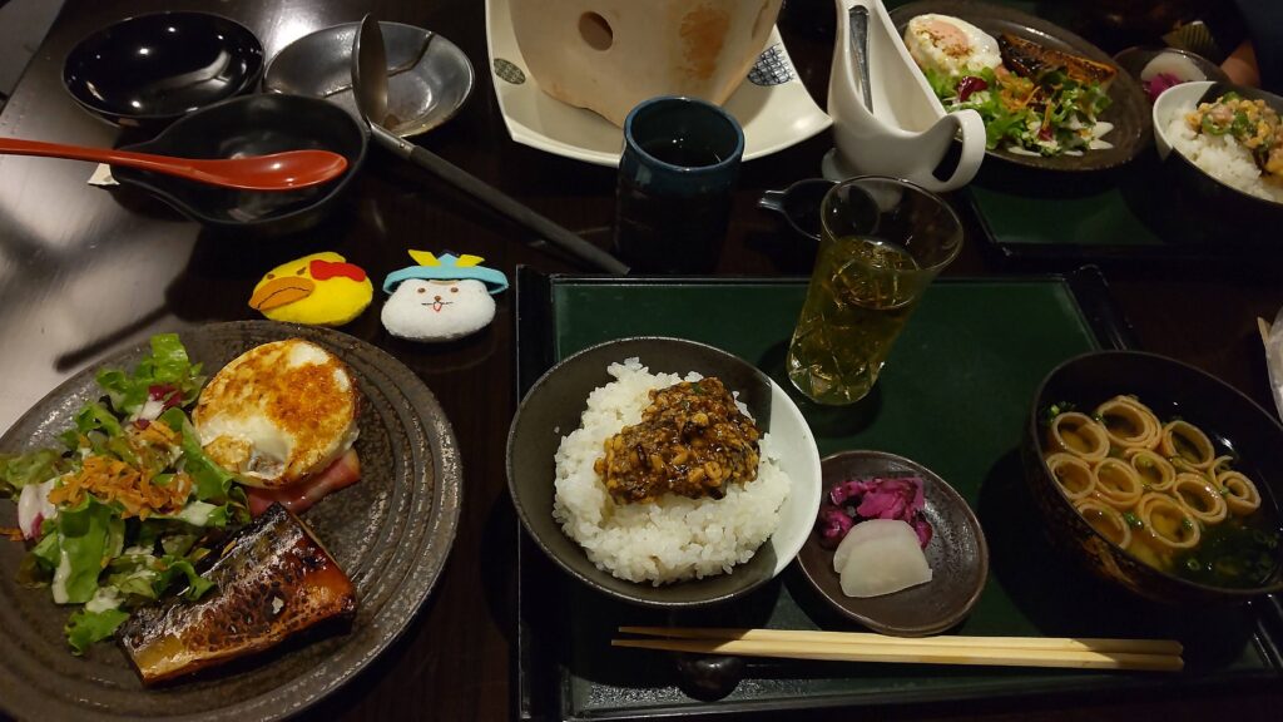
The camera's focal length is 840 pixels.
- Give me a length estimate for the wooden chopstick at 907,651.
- 22.0 cm.
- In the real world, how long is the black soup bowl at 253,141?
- 13.8 cm.
